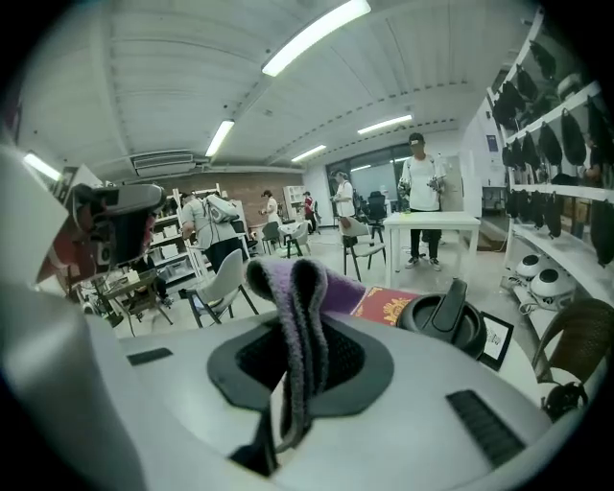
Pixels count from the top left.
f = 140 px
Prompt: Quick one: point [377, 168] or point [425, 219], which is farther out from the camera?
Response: point [377, 168]

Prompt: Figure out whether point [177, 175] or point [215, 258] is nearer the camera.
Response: point [215, 258]

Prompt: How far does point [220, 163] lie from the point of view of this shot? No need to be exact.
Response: 3.5 m

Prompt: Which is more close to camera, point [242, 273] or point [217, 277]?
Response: point [217, 277]

